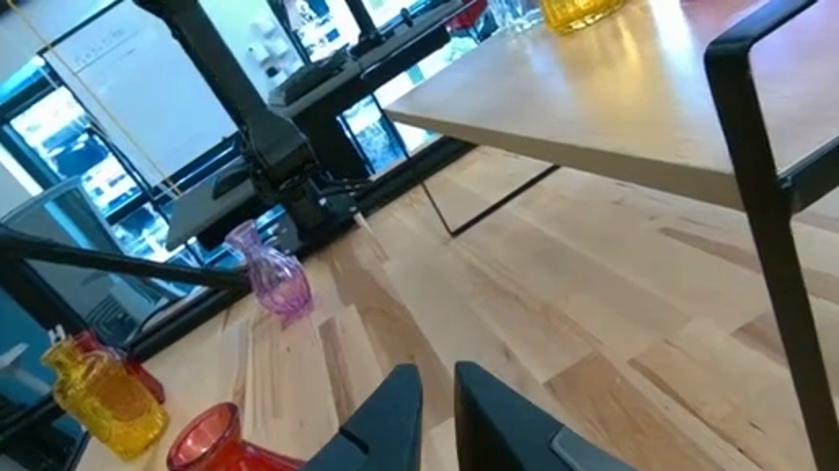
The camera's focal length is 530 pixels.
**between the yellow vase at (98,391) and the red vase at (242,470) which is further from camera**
yellow vase

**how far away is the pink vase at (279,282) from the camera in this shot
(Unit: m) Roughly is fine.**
0.58

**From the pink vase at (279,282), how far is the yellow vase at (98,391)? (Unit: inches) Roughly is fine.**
8

